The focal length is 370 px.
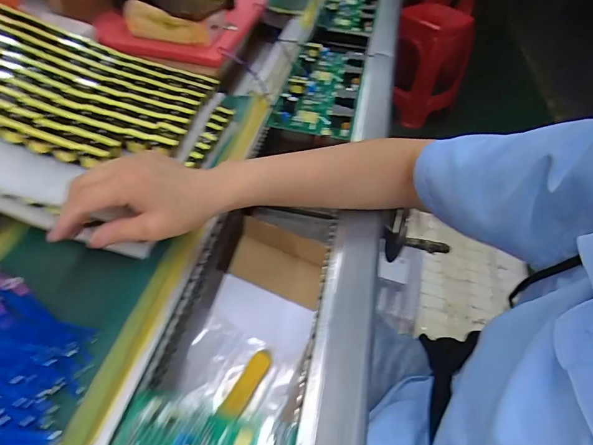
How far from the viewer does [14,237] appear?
35.5 cm

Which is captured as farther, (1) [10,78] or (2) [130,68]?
(2) [130,68]

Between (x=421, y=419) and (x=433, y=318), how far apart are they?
1.783ft

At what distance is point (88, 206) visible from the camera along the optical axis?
0.28m

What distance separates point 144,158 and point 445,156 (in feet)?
0.88

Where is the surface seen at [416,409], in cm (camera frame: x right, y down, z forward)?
(12.2, 19.0, 37.9)

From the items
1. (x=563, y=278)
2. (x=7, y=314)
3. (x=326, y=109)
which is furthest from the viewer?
(x=326, y=109)

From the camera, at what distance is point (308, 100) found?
57.3cm

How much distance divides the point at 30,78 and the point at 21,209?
144mm

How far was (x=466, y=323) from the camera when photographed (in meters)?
0.86

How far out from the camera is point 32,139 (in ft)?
1.13

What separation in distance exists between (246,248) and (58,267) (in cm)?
21.6

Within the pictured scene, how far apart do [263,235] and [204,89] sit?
196 millimetres

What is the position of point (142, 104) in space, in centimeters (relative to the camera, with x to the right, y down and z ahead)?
(-16.3, -12.6, 39.8)

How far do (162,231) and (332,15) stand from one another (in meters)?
0.72

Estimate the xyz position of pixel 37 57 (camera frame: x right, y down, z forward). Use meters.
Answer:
(-0.282, -0.180, 0.407)

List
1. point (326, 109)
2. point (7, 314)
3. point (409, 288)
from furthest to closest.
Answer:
point (409, 288), point (326, 109), point (7, 314)

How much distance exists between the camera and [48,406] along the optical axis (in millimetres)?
250

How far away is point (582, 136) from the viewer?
23.0 cm

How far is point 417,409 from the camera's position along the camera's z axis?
0.38 m

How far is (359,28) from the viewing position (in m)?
0.86

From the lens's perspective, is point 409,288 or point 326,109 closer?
point 326,109

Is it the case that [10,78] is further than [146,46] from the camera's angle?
No
